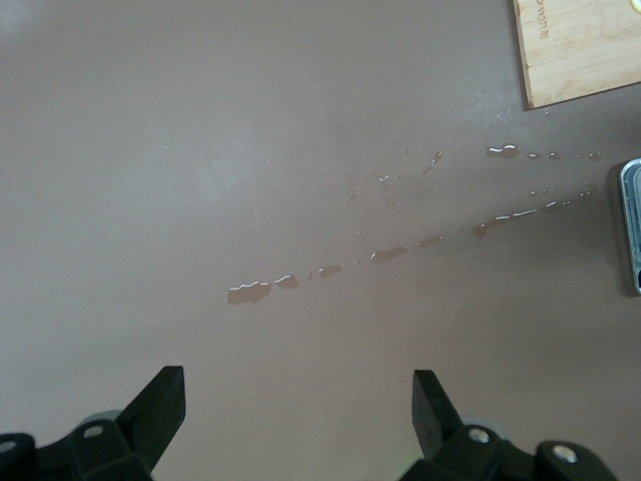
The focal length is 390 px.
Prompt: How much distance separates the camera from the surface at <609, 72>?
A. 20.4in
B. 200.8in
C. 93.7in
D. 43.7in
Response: A

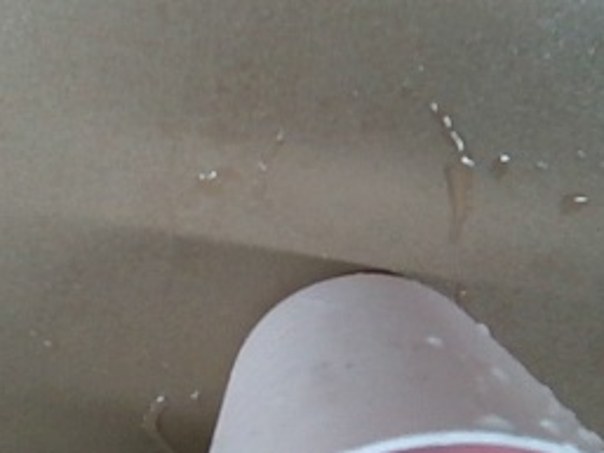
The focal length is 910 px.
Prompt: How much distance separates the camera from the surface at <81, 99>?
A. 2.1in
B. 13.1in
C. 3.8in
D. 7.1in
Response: D

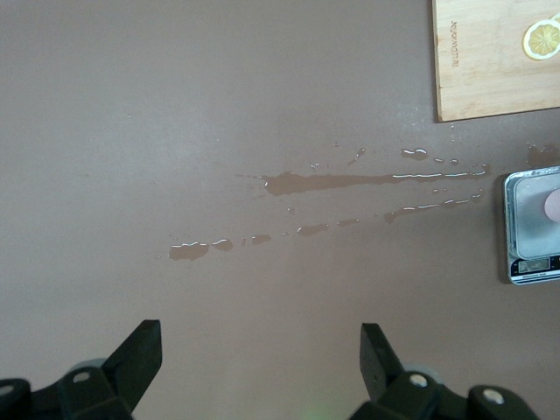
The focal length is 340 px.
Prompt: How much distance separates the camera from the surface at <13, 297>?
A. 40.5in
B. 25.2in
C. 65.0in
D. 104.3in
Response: B

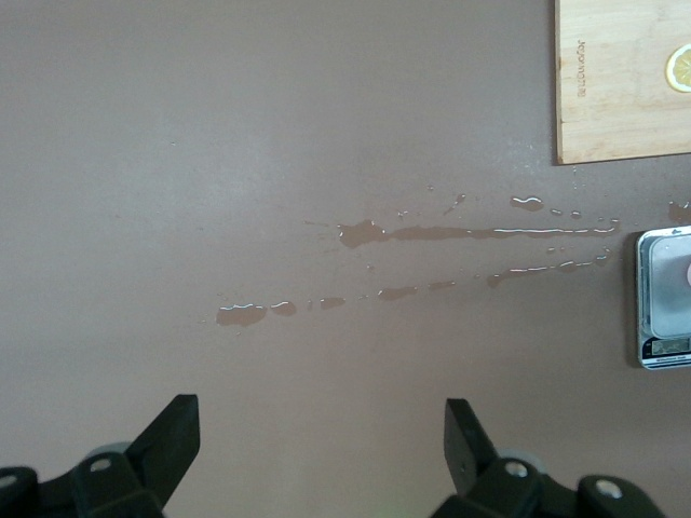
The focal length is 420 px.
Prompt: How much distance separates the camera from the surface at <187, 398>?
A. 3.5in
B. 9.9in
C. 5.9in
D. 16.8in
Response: C

